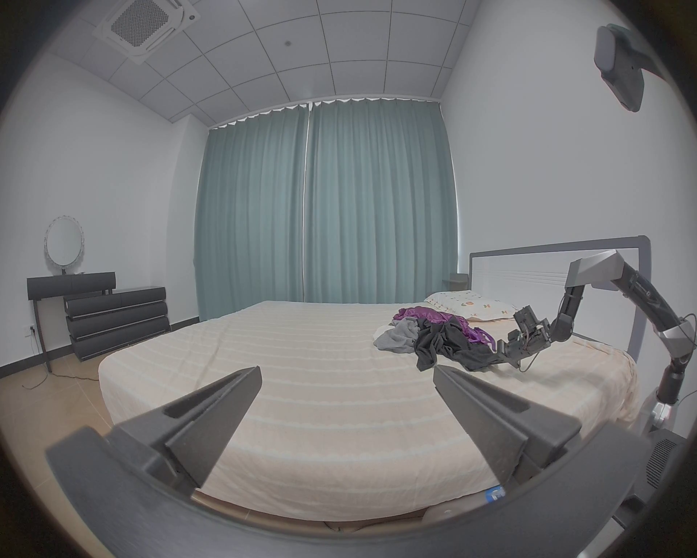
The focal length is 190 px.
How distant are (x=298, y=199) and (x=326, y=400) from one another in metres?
2.006

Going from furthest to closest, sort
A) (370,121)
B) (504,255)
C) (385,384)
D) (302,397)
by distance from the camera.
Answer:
(370,121), (504,255), (385,384), (302,397)

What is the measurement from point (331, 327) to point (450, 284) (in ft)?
4.899

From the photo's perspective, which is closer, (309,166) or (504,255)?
(504,255)

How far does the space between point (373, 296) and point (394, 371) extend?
1.434 meters

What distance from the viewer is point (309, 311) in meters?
1.383

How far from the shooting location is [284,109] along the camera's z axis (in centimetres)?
190.4

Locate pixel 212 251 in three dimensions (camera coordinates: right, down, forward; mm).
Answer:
(-1743, -356, 2086)

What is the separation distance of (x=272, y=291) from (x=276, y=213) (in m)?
0.891

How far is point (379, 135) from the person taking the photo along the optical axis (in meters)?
1.846

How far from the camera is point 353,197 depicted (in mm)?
1917

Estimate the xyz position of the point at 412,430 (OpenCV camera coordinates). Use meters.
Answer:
(0.133, 0.311, 0.310)

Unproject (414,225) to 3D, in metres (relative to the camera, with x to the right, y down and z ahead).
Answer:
(0.707, -0.565, 1.897)

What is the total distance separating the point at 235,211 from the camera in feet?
6.640

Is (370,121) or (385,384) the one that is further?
(370,121)

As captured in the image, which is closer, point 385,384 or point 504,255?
point 385,384

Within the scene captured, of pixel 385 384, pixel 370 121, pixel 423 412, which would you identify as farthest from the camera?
pixel 370 121

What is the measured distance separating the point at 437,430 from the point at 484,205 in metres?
1.707

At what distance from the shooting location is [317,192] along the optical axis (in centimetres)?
194.0

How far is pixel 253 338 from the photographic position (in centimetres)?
78.4

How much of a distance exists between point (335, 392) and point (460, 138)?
240.9cm

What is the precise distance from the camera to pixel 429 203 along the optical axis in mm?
1873

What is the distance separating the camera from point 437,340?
0.649 metres
